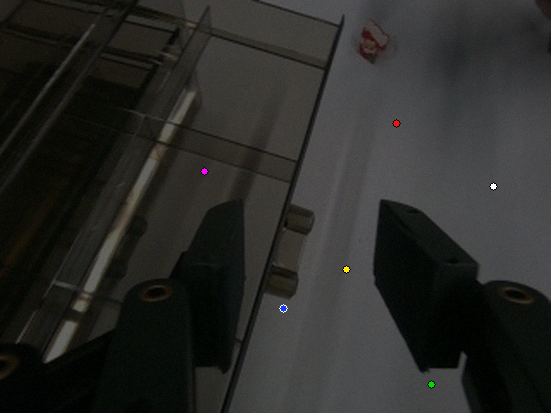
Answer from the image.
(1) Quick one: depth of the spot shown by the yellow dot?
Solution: Somewhere near 22.1 centimeters.
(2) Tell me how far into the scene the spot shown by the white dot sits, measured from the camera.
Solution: 25.2 centimeters or so.
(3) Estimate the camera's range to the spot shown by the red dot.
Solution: Maybe 27.1 centimeters.
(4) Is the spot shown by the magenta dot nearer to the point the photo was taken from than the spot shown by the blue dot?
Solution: No.
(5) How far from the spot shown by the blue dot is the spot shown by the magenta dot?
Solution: I'd say 10.1 centimeters.
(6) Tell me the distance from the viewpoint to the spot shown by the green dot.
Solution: Somewhere near 19.6 centimeters.
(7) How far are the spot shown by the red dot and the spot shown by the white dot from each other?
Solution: Approximately 7.9 centimeters.
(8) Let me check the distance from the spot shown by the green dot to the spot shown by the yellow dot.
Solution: My estimate is 7.4 centimeters.
